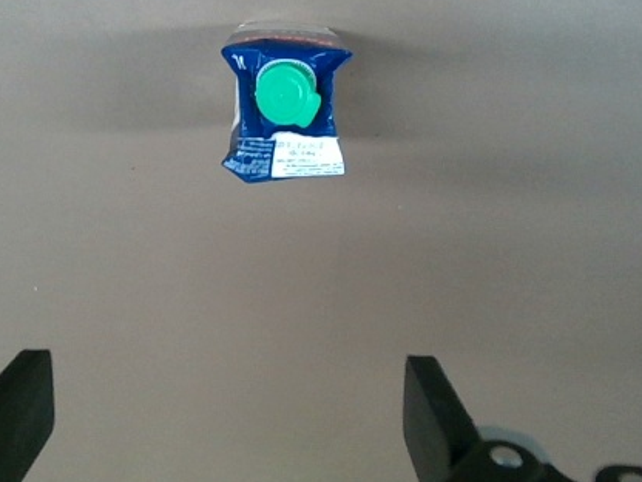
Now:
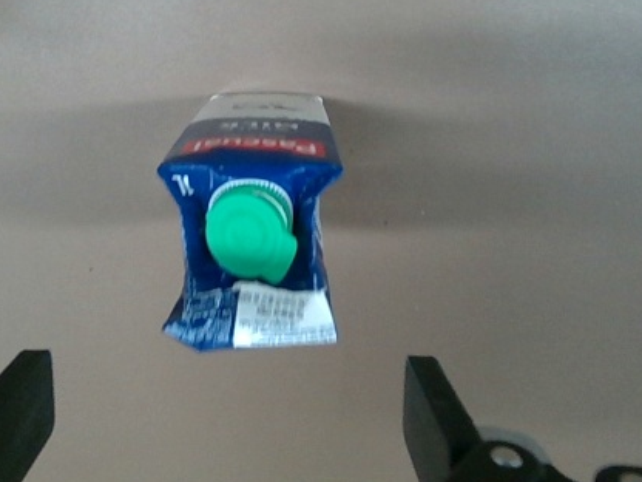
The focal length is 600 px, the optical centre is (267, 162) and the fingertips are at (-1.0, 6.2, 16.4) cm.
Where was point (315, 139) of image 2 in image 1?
[331, 40]
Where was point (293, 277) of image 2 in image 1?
[316, 125]
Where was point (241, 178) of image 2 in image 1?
[280, 58]
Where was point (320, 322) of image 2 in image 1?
[333, 160]
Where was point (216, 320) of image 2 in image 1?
[259, 160]
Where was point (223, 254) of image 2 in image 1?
[267, 108]
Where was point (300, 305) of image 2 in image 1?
[320, 147]
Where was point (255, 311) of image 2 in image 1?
[287, 153]
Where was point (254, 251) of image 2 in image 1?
[289, 106]
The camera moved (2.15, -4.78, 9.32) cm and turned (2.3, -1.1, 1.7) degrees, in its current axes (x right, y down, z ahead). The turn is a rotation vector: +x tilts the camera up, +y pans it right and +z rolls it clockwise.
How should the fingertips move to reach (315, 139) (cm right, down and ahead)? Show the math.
Match in image 1: (331, 40)
Lens distortion: small
With the camera's turn undone = (331, 40) rotated by (-2.3, 1.1, -1.7) degrees = (339, 63)
Disparity in y = 63 - 139 = -76 px
Pixels from centre = 63 - 162 = -99 px
Depth = (focal length · move down - pixels from centre · move ahead) / disparity = (600 · (-4.78) - (-99) · 9.32) / (-76) = (-2868 - (-922.68)) / (-76) = -1945.32 / (-76) = 25.6 cm
Right of the camera = (x - centre x) · depth / focal length = (315 - 267) · 25.6 / 600 = 2.0 cm
Down from the camera = (y - centre y) · depth / focal length = (139 - 162) · 25.6 / 600 = -1.0 cm
Offset = (right, down, depth) - fingertips = (2.0, -1.0, 25.6) - (-1.0, 6.2, 16.4) = (3.0, -7.2, 9.2) cm
If I closed now, would that point be between the fingertips? no
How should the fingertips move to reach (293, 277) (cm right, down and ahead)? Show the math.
Match in image 1: (316, 125)
Lens distortion: small
With the camera's turn undone = (316, 125) rotated by (-2.3, 1.1, -1.7) degrees = (327, 147)
Disparity in y = 147 - 277 = -130 px
Pixels from centre = 147 - 162 = -15 px
Depth = (focal length · move down - pixels from centre · move ahead) / disparity = (600 · (-4.78) - (-15) · 9.32) / (-130) = (-2868 - (-139.8)) / (-130) = -2728.2 / (-130) = 21.0 cm
Right of the camera = (x - centre x) · depth / focal length = (293 - 267) · 21.0 / 600 = 0.9 cm
Down from the camera = (y - centre y) · depth / focal length = (277 - 162) · 21.0 / 600 = 4.0 cm
Offset = (right, down, depth) - fingertips = (0.9, 4.0, 21.0) - (-1.0, 6.2, 16.4) = (1.9, -2.2, 4.6) cm
If I closed now, would that point be between the fingertips? no
